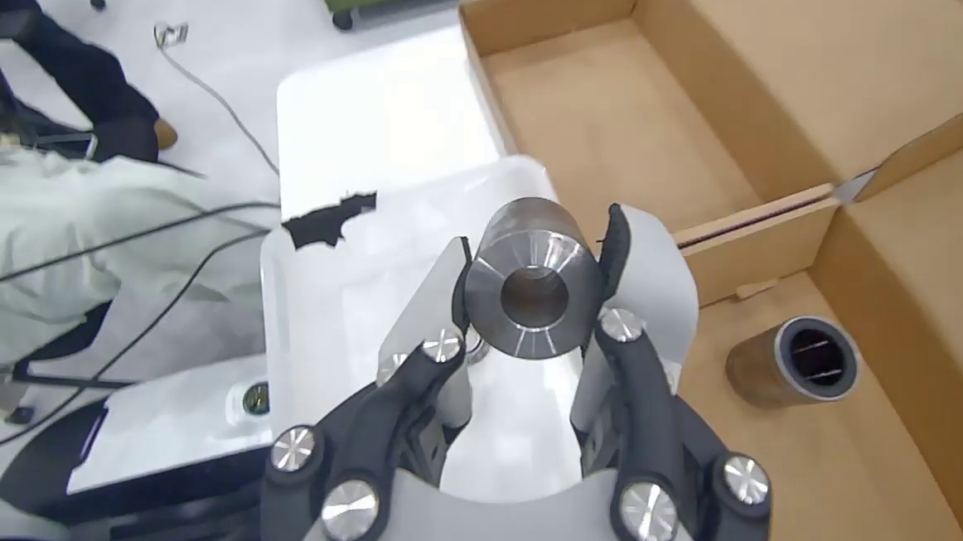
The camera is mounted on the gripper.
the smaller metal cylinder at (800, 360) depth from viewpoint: 24.4 centimeters
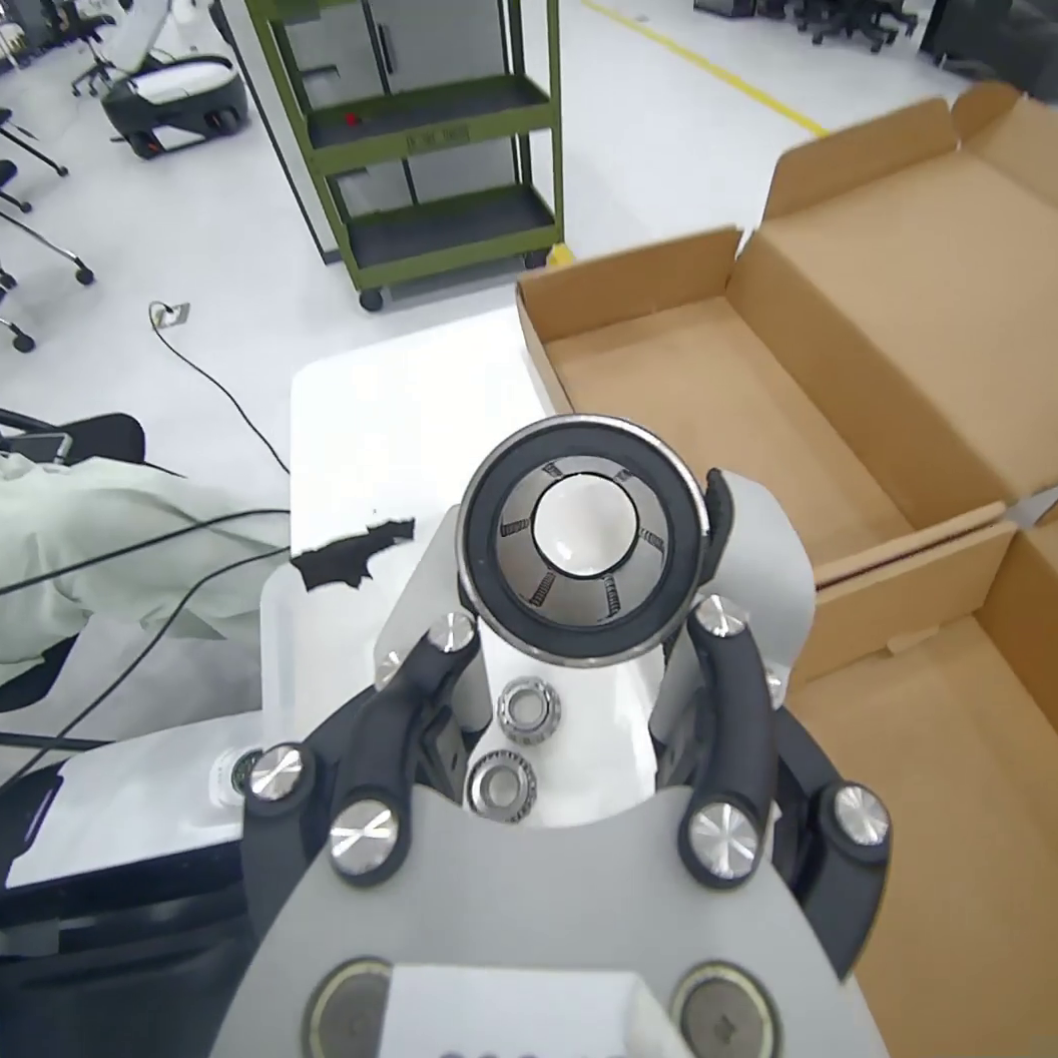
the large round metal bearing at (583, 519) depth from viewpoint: 10.4 centimeters
